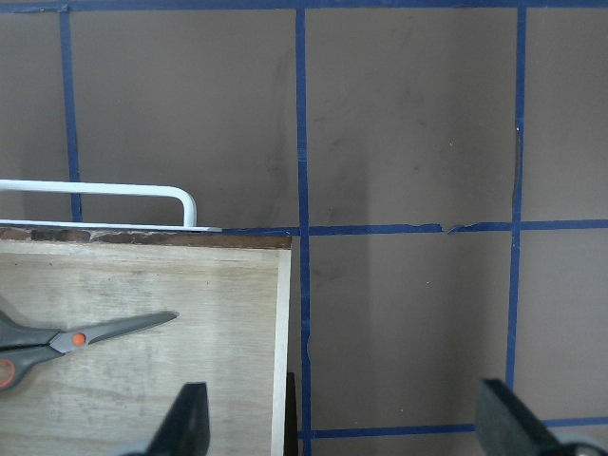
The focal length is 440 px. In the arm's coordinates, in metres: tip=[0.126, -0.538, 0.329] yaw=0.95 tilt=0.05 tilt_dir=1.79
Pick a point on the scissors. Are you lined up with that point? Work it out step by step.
Scissors: pixel (26, 347)
Spot straight below the gripper: (309, 263)
Offset right in the picture ≈ -0.229 m
Offset up in the picture ≈ -0.044 m
Picture right, in the arm's axes = (cos(yaw), sin(yaw)) = (cos(0.95), sin(0.95)) = (0.582, 0.813)
Picture up, in the arm's axes = (-sin(yaw), cos(yaw)) = (-0.813, 0.582)
Move = offset right × picture right + offset up × picture up = -0.229 × (0.582, 0.813) + (-0.044) × (-0.813, 0.582) = (-0.098, -0.212) m
New position = tip + move = (0.126, -0.538) + (-0.098, -0.212) = (0.028, -0.750) m
Distance to move = √((-0.098)² + (-0.212)²) = 0.234 m
Lined up (within 0.02 m)? 0.234 ≥ 0.02, so no
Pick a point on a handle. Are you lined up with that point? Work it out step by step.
Handle: pixel (7, 184)
Spot straight below the gripper: (309, 263)
Offset right in the picture ≈ -0.224 m
Offset up in the picture ≈ 0.085 m
Picture right, in the arm's axes = (cos(yaw), sin(yaw)) = (cos(0.95), sin(0.95)) = (0.582, 0.813)
Picture up, in the arm's axes = (-sin(yaw), cos(yaw)) = (-0.813, 0.582)
Move = offset right × picture right + offset up × picture up = -0.224 × (0.582, 0.813) + 0.085 × (-0.813, 0.582) = (-0.199, -0.133) m
New position = tip + move = (0.126, -0.538) + (-0.199, -0.133) = (-0.073, -0.671) m
Distance to move = √((-0.199)² + (-0.133)²) = 0.239 m
Lined up (within 0.02 m)? 0.239 ≥ 0.02, so no
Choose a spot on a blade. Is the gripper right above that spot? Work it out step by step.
Blade: pixel (66, 342)
Spot straight below the gripper: (309, 263)
Offset right in the picture ≈ -0.198 m
Offset up in the picture ≈ -0.041 m
Picture right, in the arm's axes = (cos(yaw), sin(yaw)) = (cos(0.95), sin(0.95)) = (0.582, 0.813)
Picture up, in the arm's axes = (-sin(yaw), cos(yaw)) = (-0.813, 0.582)
Move = offset right × picture right + offset up × picture up = -0.198 × (0.582, 0.813) + (-0.041) × (-0.813, 0.582) = (-0.082, -0.185) m
New position = tip + move = (0.126, -0.538) + (-0.082, -0.185) = (0.044, -0.723) m
Distance to move = √((-0.082)² + (-0.185)²) = 0.202 m
Lined up (within 0.02 m)? 0.202 ≥ 0.02, so no
